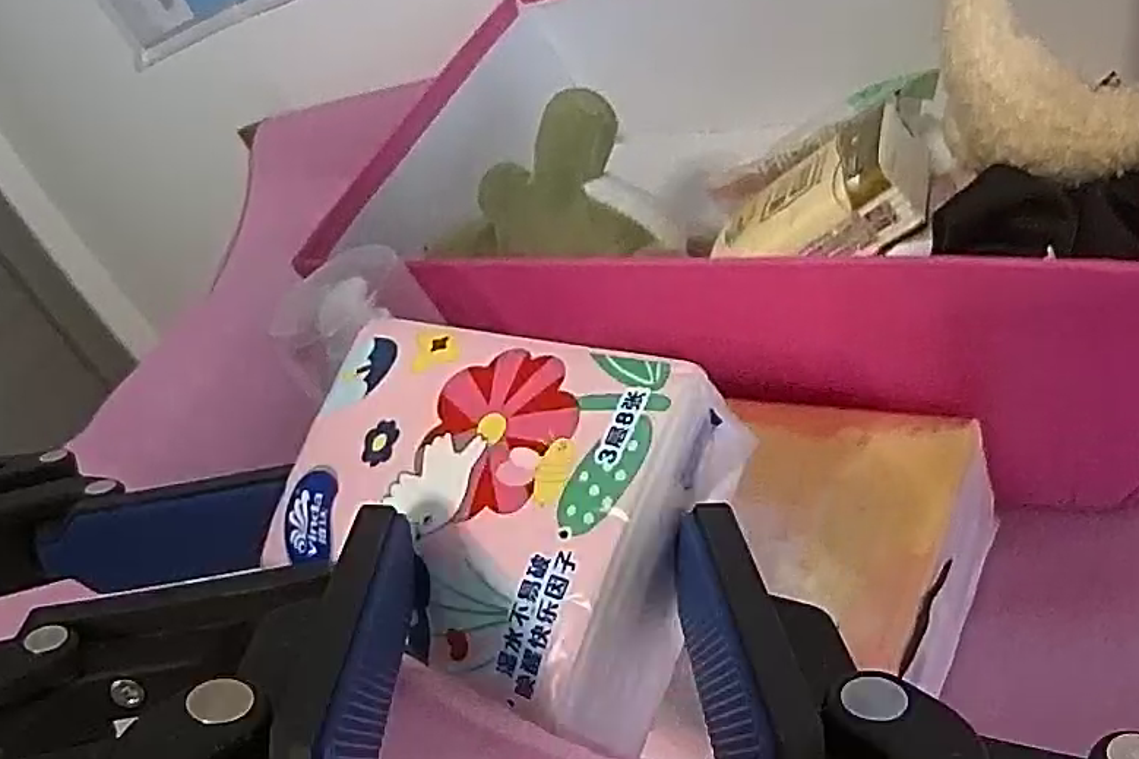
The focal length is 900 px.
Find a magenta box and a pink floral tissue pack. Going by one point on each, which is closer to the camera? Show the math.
Magenta box: pixel (715, 46), depth ≈ 37.0 cm
Pink floral tissue pack: pixel (544, 474), depth ≈ 11.8 cm
Comparison: 11.8 < 37.0
Closer to the camera: pink floral tissue pack
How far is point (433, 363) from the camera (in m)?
0.142
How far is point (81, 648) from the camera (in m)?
0.107
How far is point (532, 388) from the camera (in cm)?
12.7
